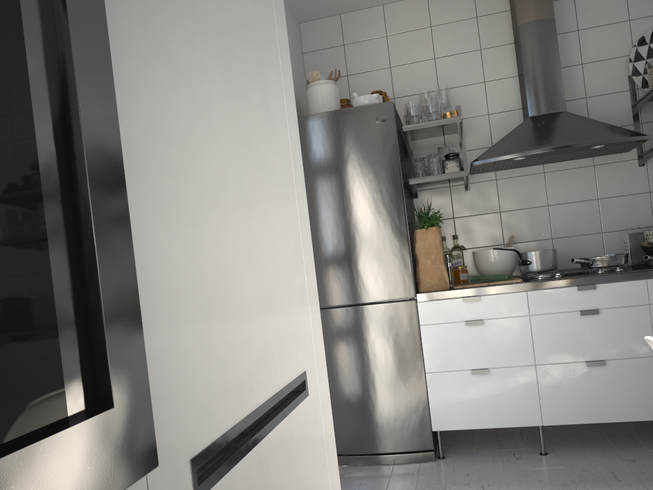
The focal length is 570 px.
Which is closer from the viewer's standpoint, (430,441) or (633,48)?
(430,441)

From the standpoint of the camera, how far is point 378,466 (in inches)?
112

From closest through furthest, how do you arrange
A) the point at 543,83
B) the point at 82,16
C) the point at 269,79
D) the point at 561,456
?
the point at 82,16 → the point at 269,79 → the point at 561,456 → the point at 543,83

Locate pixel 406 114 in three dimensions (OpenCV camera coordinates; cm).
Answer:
(45, -85, 317)

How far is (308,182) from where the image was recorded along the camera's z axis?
2892 millimetres

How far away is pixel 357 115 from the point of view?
9.25 ft

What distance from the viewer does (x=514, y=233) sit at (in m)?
3.31

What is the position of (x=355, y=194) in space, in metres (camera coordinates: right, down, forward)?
(0.15, -0.36, 2.83)

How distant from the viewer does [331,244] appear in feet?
9.40

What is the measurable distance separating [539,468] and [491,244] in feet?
4.27

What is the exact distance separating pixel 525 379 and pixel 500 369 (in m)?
0.12

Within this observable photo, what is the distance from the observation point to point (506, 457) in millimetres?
2740

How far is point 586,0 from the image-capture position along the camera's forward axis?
10.5 ft

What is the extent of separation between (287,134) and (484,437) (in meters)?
2.50

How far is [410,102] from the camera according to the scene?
3.04 metres

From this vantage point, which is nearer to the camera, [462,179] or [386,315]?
[386,315]

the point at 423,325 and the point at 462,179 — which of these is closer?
the point at 423,325

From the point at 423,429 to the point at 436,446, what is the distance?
0.78 feet

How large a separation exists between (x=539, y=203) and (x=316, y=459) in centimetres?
268

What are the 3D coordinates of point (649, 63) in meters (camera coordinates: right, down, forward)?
(1.69, -1.07, 2.96)

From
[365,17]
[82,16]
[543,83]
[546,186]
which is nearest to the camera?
[82,16]

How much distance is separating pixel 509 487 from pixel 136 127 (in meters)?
2.35

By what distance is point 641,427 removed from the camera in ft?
9.67
